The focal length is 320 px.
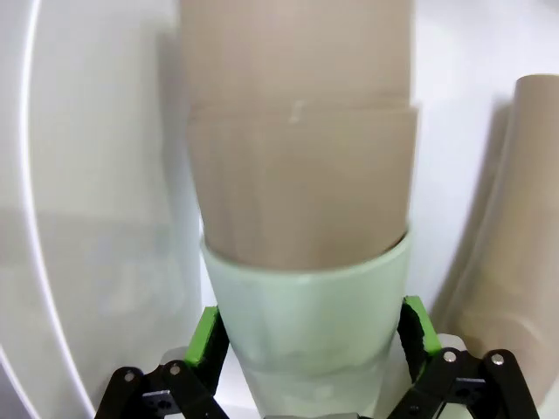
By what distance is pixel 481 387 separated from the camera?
0.078m

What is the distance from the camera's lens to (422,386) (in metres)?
0.075

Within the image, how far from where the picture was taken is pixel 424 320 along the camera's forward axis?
10.8cm

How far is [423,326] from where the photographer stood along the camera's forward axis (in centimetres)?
10.5

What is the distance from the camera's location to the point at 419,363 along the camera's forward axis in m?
0.097

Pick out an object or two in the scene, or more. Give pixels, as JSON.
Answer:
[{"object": "stacked cups", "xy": [301, 201]}]

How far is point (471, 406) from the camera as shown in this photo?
83mm

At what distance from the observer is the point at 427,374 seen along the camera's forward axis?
79 mm
